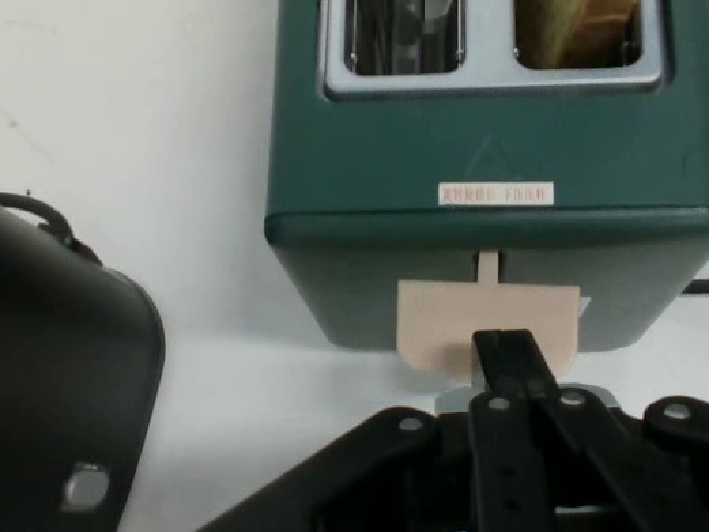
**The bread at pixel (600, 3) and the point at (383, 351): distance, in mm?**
186 mm

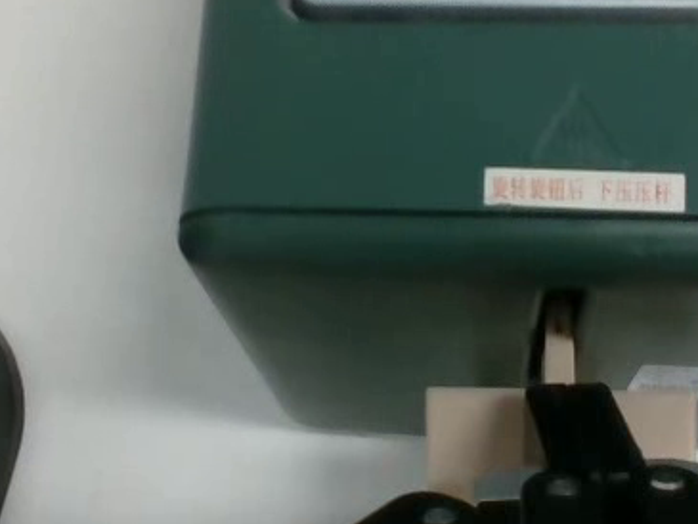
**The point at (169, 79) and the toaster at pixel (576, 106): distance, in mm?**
221 mm

